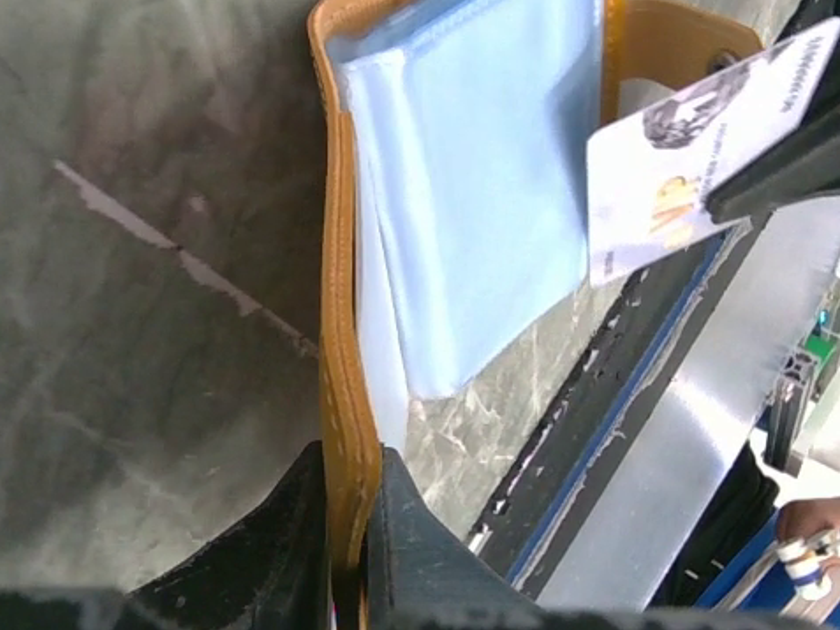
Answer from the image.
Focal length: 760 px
1. In an upside-down mirrored copy of this picture, flipped only top to bottom, which half holds the white card located at (671, 150): right or left?
Right
2. Does the left half of the photo contain less or more of the white card located at (671, 150) than the right half?
Less
